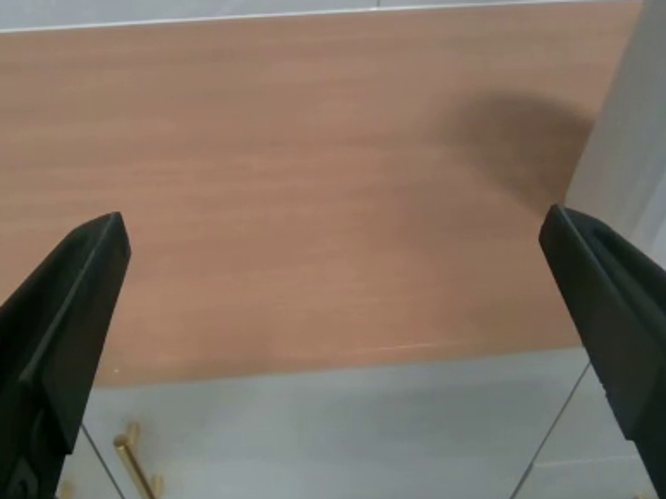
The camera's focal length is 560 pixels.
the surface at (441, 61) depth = 68.7cm
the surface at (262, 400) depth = 38.5cm
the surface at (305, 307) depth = 39.6cm
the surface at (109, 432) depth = 39.2cm
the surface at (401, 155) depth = 53.4cm
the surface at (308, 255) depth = 43.3cm
